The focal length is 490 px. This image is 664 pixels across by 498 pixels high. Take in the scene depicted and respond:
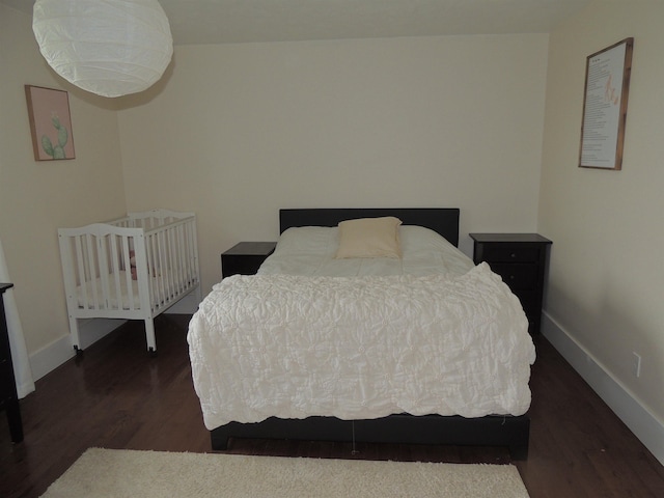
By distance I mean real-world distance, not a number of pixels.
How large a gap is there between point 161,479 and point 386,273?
171 cm

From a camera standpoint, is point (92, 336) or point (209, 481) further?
point (92, 336)

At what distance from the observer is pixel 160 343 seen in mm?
3832

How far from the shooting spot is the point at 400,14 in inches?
130

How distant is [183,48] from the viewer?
4094mm

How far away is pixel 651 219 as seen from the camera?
7.92ft

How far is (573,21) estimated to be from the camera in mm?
3373

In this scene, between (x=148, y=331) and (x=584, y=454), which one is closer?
(x=584, y=454)

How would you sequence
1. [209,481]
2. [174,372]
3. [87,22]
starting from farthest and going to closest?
[174,372], [209,481], [87,22]

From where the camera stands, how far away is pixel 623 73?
265cm

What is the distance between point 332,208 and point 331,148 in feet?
1.65

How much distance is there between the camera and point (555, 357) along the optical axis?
3453 millimetres

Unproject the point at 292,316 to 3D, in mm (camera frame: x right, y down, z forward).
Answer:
(-184, 313, 2258)

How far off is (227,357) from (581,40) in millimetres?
3011

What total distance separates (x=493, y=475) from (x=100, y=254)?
2.85 m

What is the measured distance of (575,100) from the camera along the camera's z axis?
3348mm

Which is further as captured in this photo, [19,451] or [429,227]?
[429,227]

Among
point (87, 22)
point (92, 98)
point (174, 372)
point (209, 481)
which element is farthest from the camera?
point (92, 98)

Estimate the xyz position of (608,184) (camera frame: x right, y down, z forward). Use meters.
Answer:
(1.61, -0.38, 2.85)

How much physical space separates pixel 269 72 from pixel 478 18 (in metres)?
1.69

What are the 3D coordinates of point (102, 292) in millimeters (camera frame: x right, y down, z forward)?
(-1659, 311, 3539)

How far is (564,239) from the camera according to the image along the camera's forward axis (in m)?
3.53

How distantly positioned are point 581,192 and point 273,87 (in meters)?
2.52
